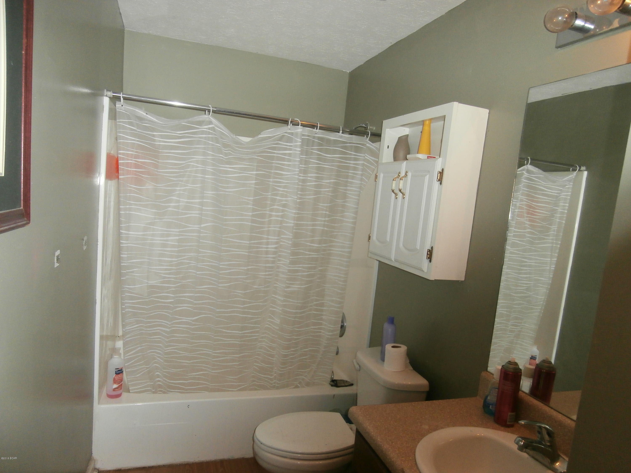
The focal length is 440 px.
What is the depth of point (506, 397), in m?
1.477
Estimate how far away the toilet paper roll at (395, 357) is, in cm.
214.7
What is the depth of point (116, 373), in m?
2.324
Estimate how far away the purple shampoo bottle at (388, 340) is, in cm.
225.2
